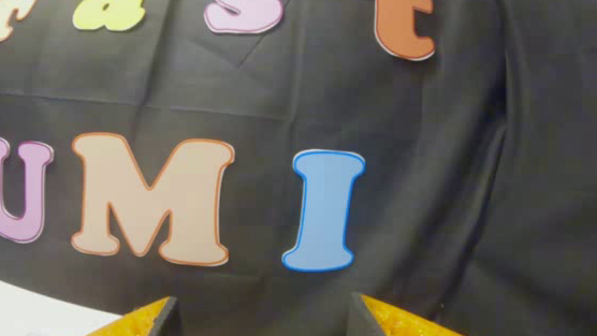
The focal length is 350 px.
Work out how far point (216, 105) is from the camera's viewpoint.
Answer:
Somewhere near 0.72 m.
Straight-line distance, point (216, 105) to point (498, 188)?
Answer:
Approximately 0.72 m.
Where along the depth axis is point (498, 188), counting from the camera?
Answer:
Point (498, 188) sits about 0.76 m away.
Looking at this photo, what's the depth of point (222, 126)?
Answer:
Maybe 0.72 m.
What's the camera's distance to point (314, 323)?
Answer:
About 0.75 m from the camera.
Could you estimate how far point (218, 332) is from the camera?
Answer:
0.72 m.
